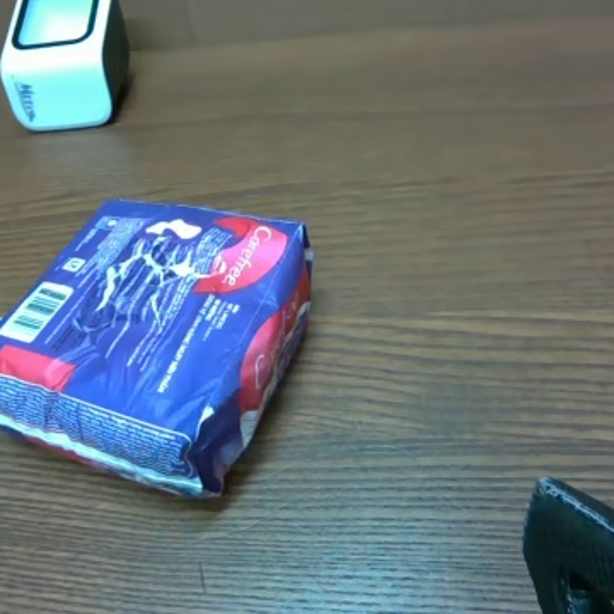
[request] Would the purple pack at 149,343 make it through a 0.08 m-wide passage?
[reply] No.
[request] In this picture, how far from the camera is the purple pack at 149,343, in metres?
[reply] 0.222
